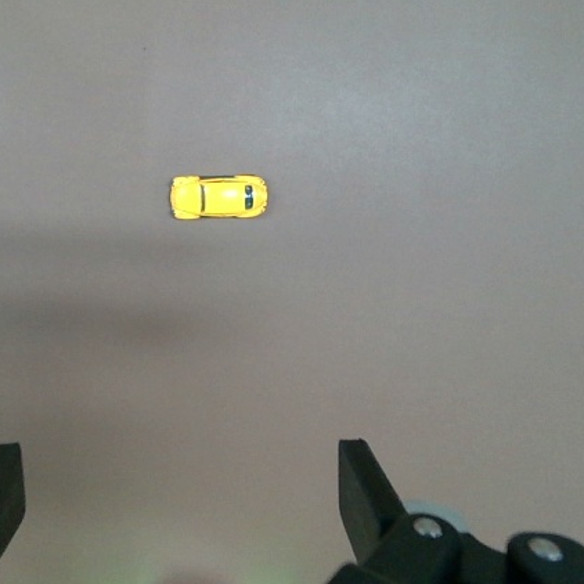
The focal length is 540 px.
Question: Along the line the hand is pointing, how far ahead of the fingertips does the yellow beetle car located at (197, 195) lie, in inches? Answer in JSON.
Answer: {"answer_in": 16.5}

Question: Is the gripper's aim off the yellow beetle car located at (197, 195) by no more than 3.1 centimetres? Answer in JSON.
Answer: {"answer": false}

